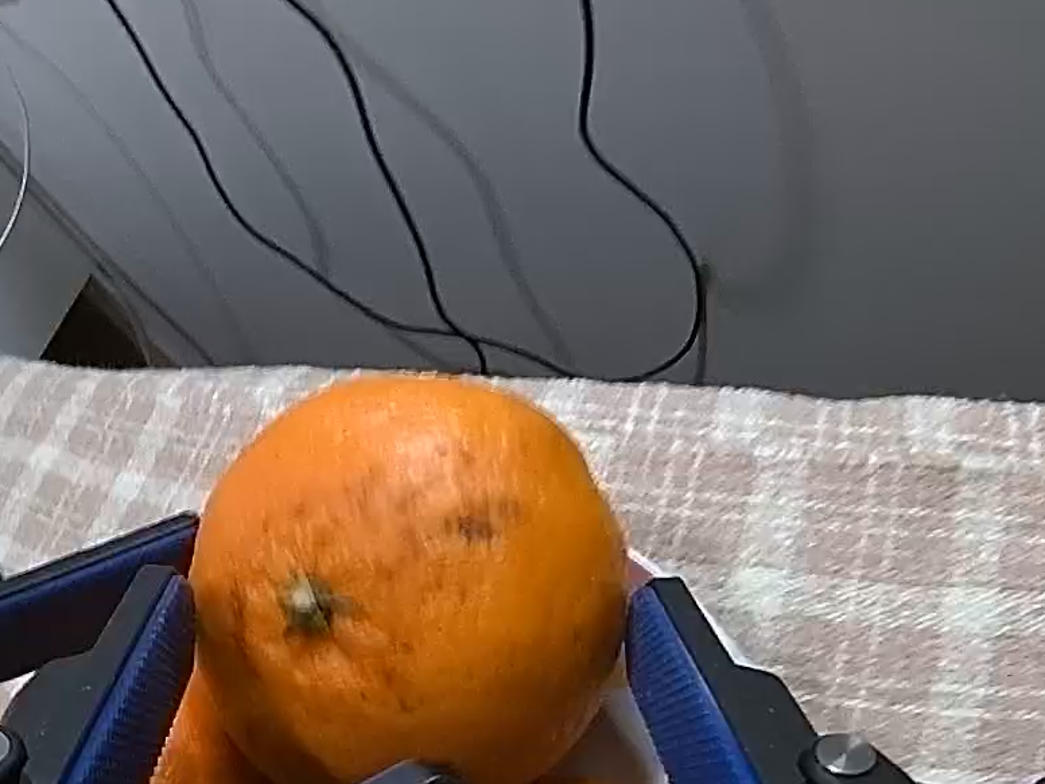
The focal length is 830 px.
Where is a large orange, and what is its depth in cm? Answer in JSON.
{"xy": [412, 555], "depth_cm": 10.6}
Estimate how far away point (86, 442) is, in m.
0.285
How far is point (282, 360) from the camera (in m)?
0.654
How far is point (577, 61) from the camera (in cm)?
32.7
